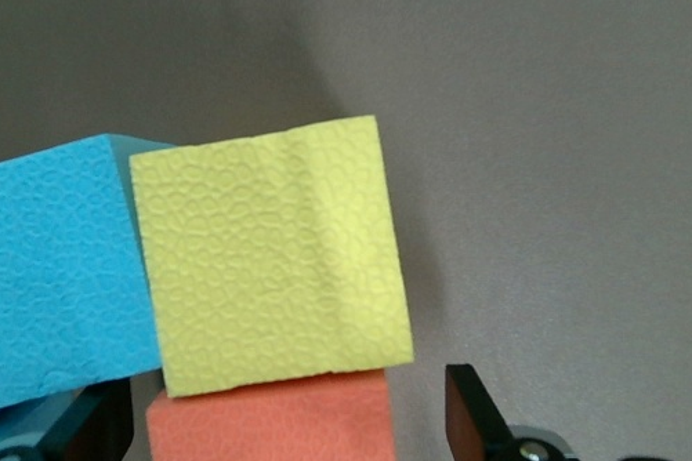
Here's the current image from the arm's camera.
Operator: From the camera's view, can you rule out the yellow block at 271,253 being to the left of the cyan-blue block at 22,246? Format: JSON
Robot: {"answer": "yes"}
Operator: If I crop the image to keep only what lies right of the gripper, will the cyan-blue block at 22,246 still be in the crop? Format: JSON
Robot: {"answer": "no"}
